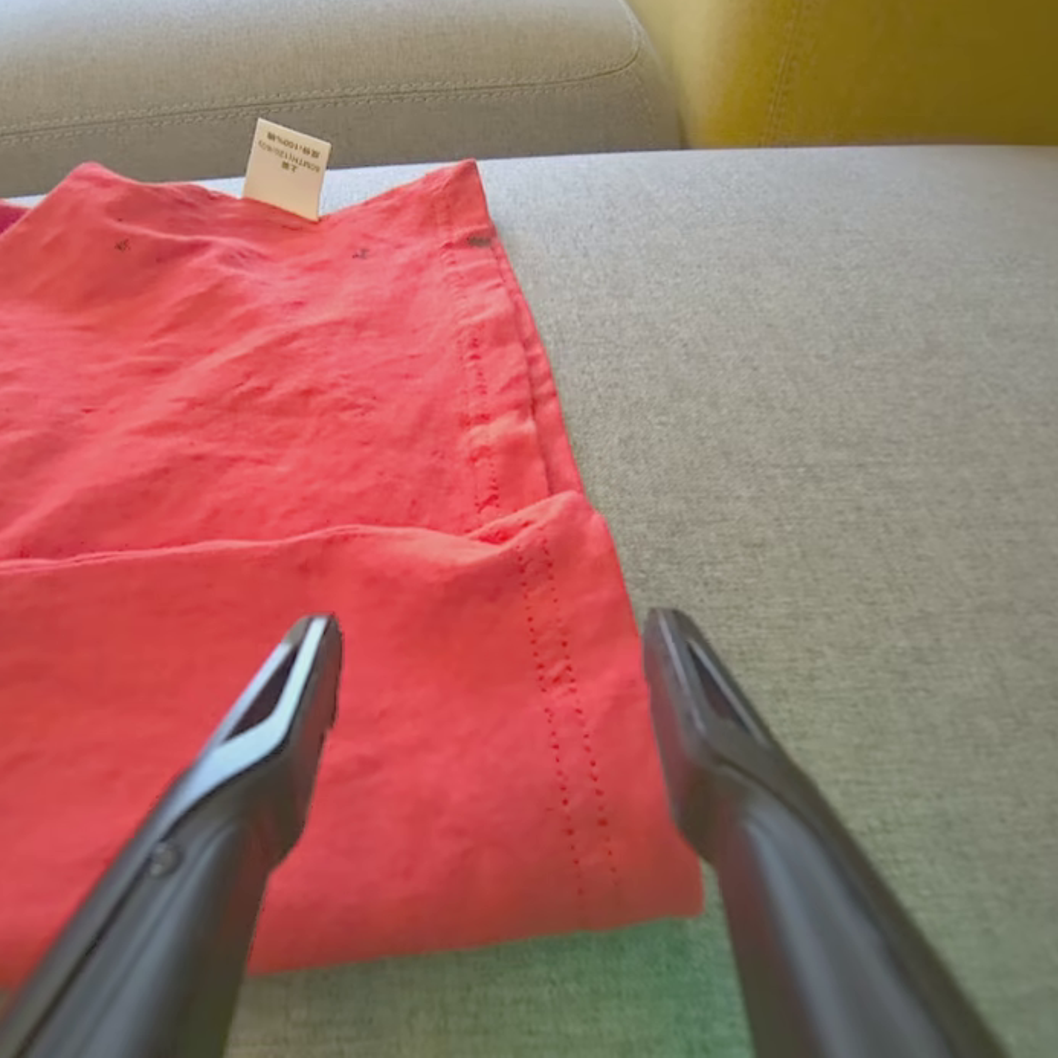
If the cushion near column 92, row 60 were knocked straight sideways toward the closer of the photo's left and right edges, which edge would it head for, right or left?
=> Left.
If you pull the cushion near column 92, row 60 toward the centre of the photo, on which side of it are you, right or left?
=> Right.
